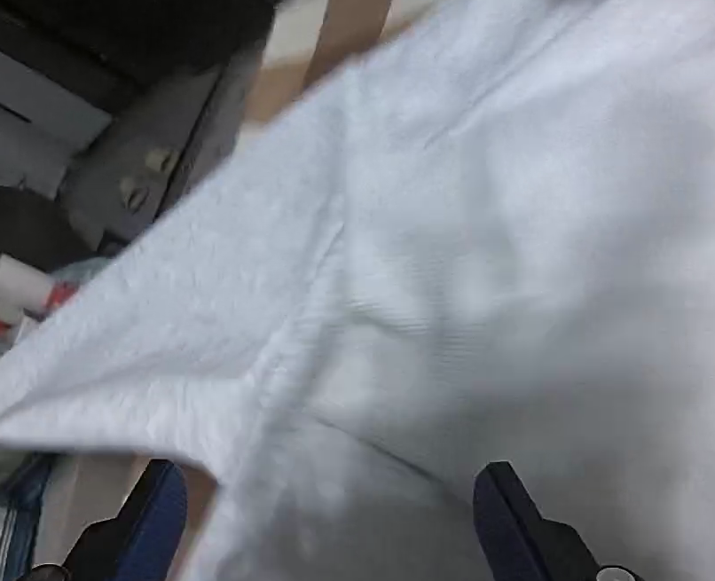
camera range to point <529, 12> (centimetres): 23
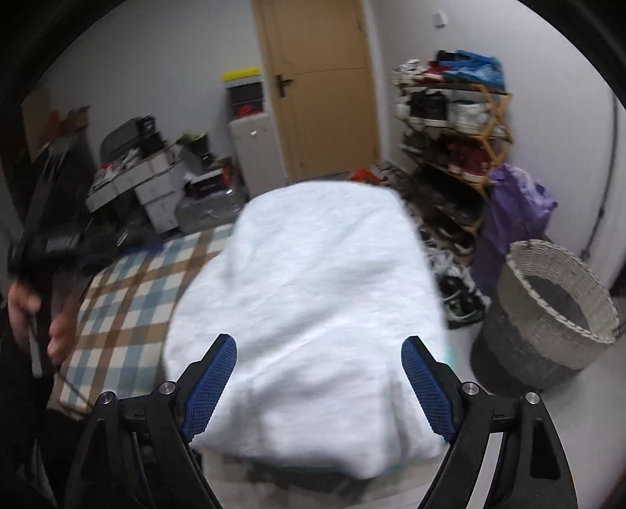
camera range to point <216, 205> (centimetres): 146
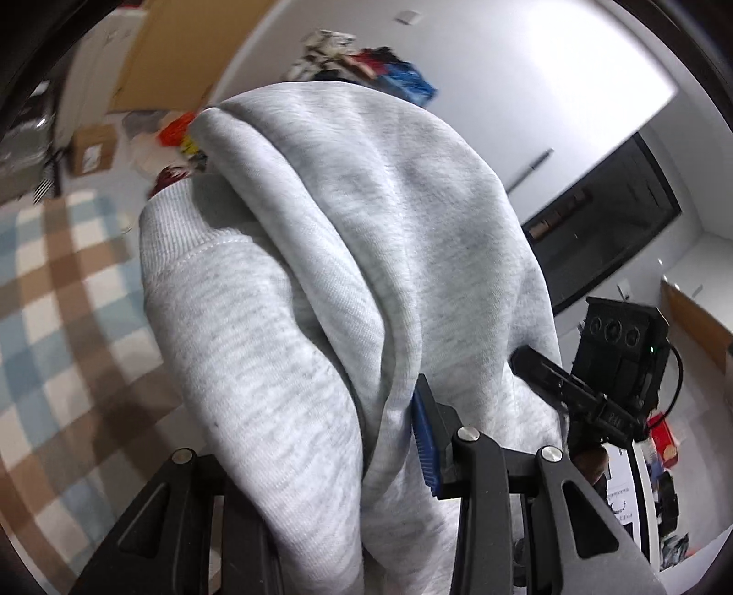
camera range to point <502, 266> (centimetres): 12
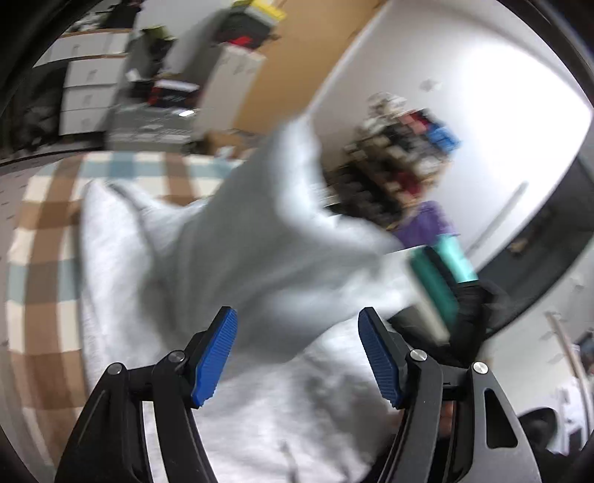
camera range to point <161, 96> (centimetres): 71
